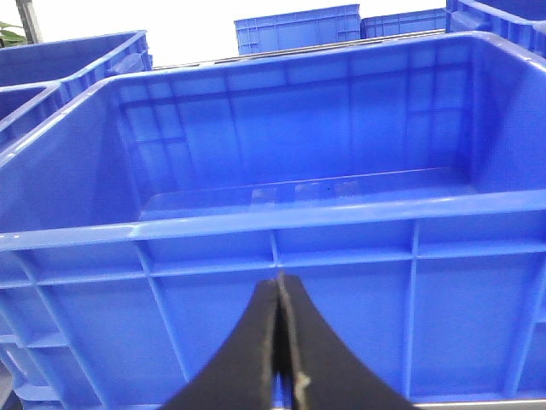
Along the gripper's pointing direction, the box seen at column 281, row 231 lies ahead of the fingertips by 8.2 cm.
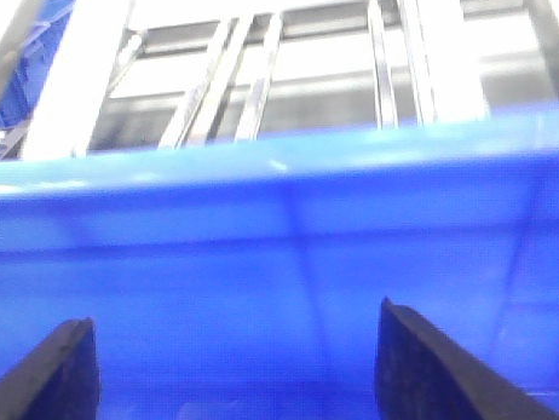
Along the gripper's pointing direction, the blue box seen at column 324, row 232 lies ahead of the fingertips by 6.5 cm.
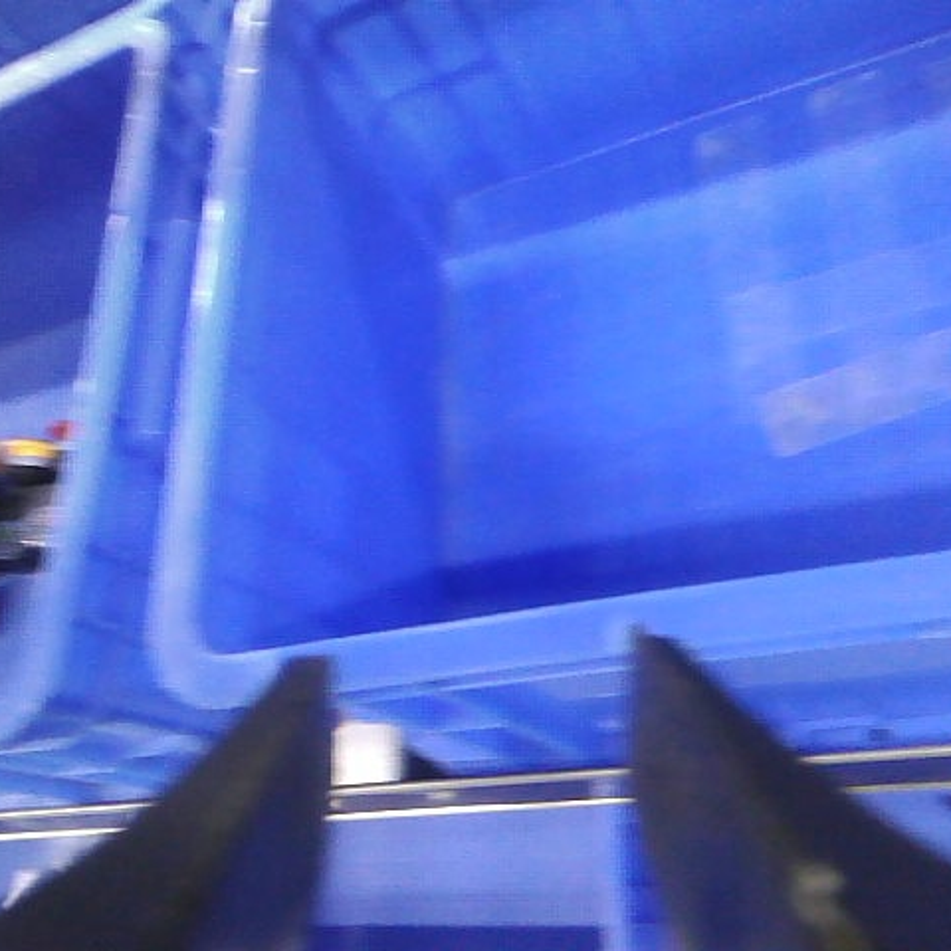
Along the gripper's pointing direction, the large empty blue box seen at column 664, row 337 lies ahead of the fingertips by 32.6 cm.
